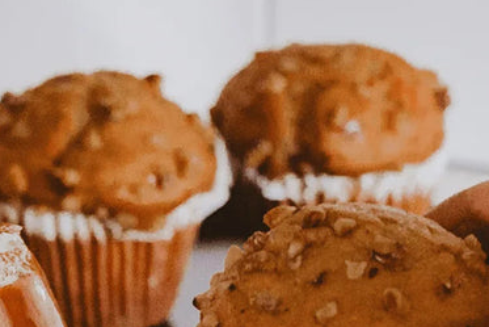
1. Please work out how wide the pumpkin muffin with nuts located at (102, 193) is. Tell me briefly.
Close to 3.1 in.
